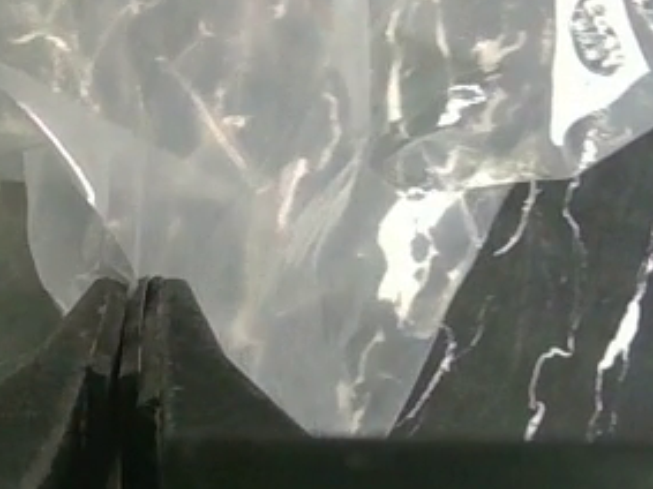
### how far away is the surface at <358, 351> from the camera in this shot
11.7 inches.

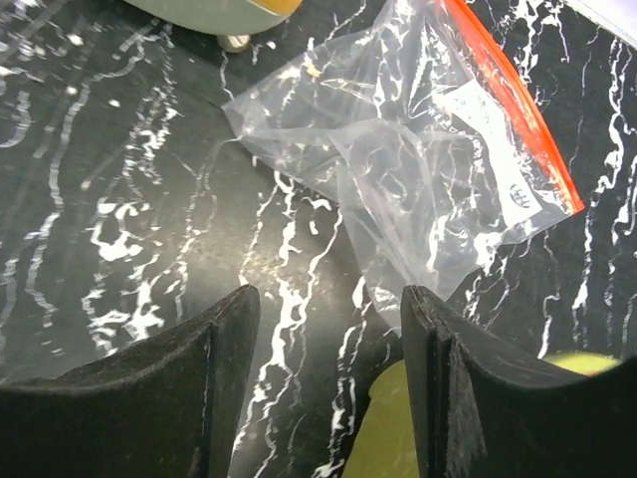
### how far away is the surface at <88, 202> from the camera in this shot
11.9 inches.

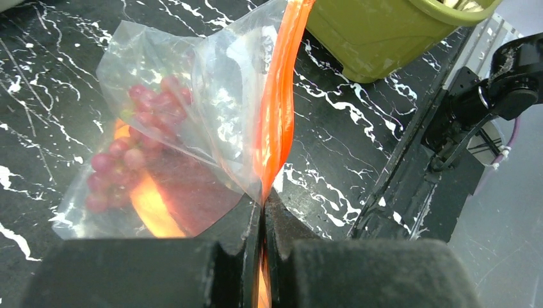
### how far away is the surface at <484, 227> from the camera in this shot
16.4 inches.

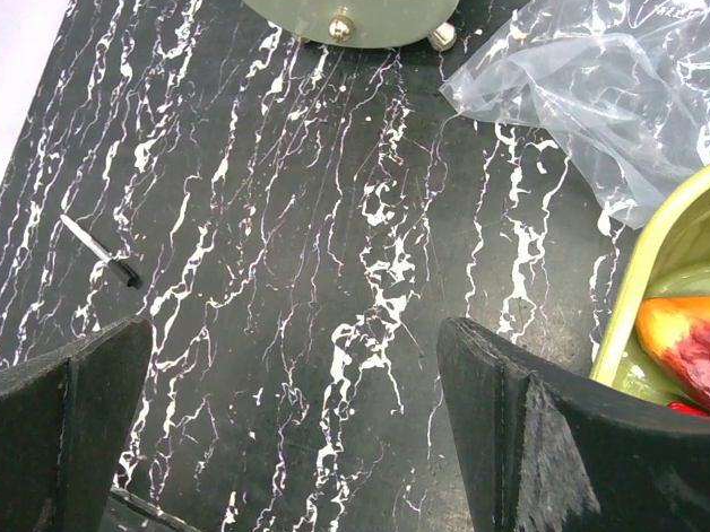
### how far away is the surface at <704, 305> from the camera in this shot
11.8 inches.

